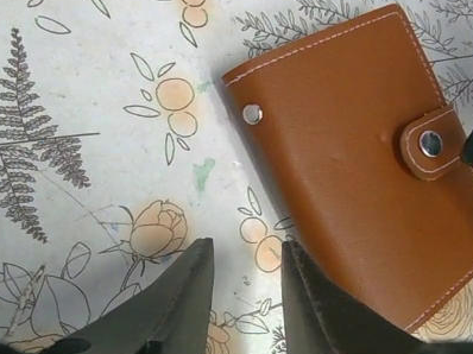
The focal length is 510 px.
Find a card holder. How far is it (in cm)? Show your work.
Pixel: (352, 127)
Opposite edges: (307, 37), (441, 304)
Span in the image = √((441 − 307)² + (304 − 37)²) = 299 px
Actual span ≈ 10.2 cm
Distance = focal length × actual span ÷ span in the image = 510 × 10.2 ÷ 299 = 17.4 cm
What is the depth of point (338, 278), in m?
0.16
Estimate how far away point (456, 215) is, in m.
0.19
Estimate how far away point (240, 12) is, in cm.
18.0
